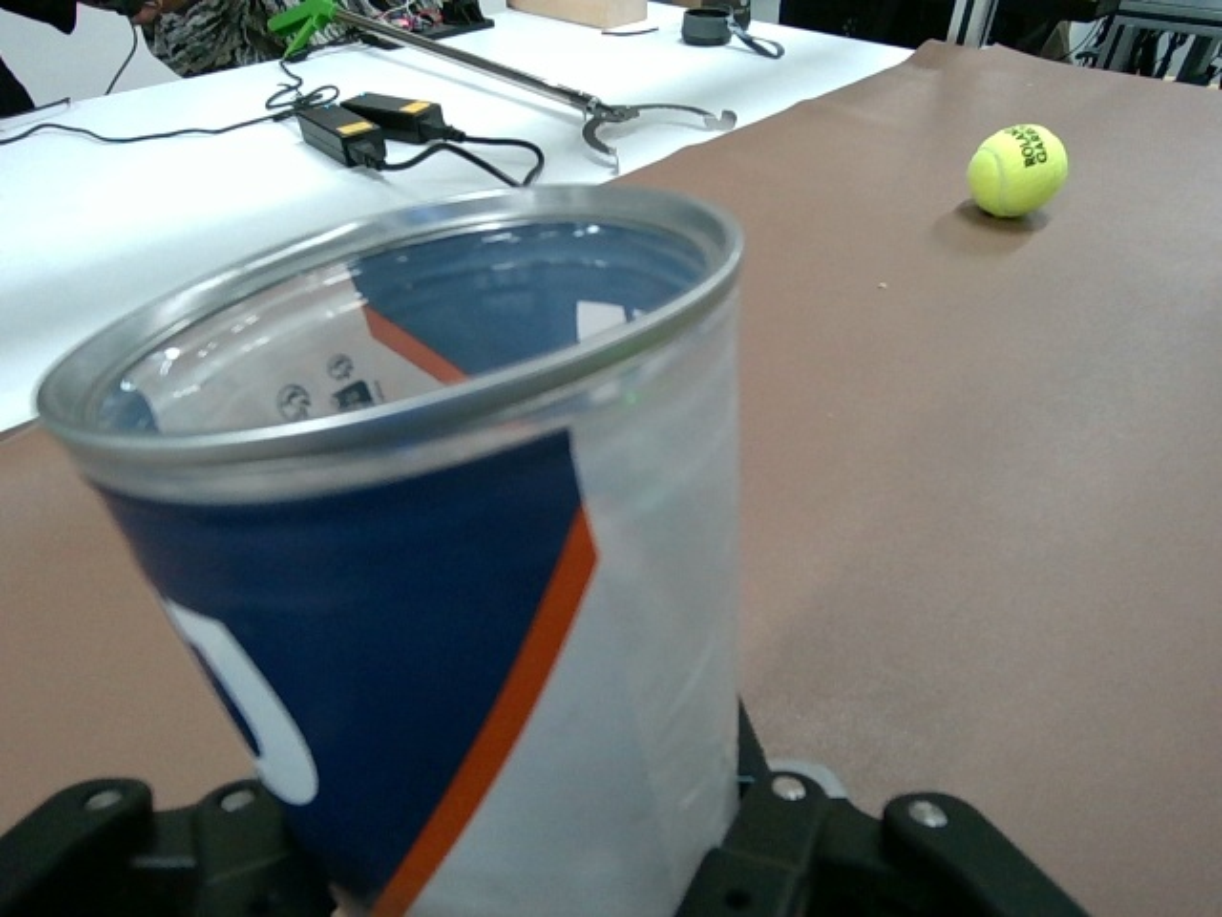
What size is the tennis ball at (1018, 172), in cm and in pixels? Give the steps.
Real size ≈ 6.5 cm
Opposite edges: (998, 132), (1036, 207)
Apparent size = √((1036 − 998)² + (207 − 132)²) = 84 px
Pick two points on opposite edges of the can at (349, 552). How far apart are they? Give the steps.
Real size ≈ 7.0 cm
Opposite edges: (132, 552), (737, 552)
Apparent size = 737 − 132 = 605 px
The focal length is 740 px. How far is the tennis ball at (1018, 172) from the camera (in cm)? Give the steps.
Depth = focal length × real size / apparent size = 740 × 6.5 / 84 = 57.3 cm
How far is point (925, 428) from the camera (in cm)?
39.9
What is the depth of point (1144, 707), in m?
0.28
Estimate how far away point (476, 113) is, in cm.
82.4
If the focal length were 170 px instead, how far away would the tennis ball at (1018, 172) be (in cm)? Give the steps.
Depth = focal length × real size / apparent size = 170 × 6.5 / 84 = 13.2 cm
